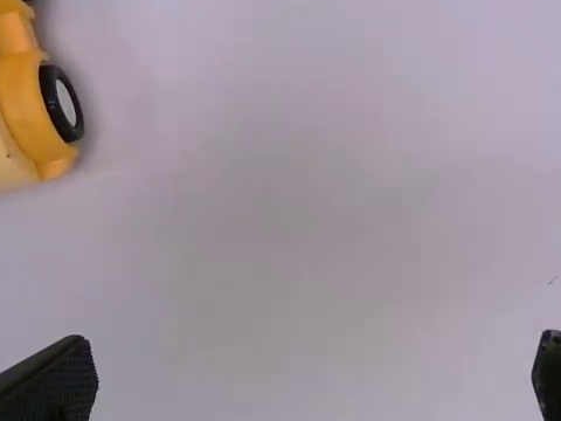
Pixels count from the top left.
Prompt: Find the distance between the spot at pixel x=406, y=153 and the camera. Reply in plain English.
Response: The spot at pixel x=406, y=153 appears at a camera distance of 19.4 cm.

Prompt: For this image, determine the depth of the spot at pixel x=40, y=324. Reply in plain English.
Response: From the viewpoint of this photo, the spot at pixel x=40, y=324 is 18.8 cm away.

Prompt: Say the depth of the spot at pixel x=59, y=306. Reply in plain English.
Response: The spot at pixel x=59, y=306 appears at a camera distance of 18.7 cm.

Prompt: How far apart, point to point, are the spot at pixel x=250, y=185 and the spot at pixel x=406, y=153? Reply in plain English.
Response: The Euclidean distance from the spot at pixel x=250, y=185 to the spot at pixel x=406, y=153 measures 6.8 cm.

Prompt: How distant is the spot at pixel x=285, y=181 from the spot at pixel x=59, y=306? Reply in plain English.
Response: The actual distance between the spot at pixel x=59, y=306 and the spot at pixel x=285, y=181 is close to 10.2 cm.

Prompt: I'm checking: the spot at pixel x=348, y=64 further than 36 cm from the camera?
Response: No

Prompt: depth from camera for the spot at pixel x=417, y=118
Reply in plain English.
Response: The camera sees the spot at pixel x=417, y=118 at a depth of 19.2 cm.

